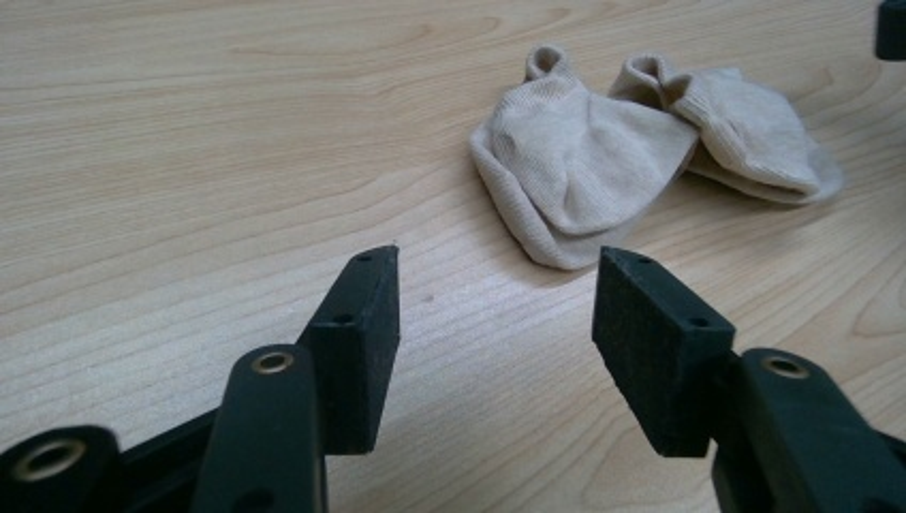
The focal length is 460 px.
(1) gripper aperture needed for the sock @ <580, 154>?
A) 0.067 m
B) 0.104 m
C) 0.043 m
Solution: A
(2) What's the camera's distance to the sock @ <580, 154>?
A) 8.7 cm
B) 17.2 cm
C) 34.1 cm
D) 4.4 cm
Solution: B
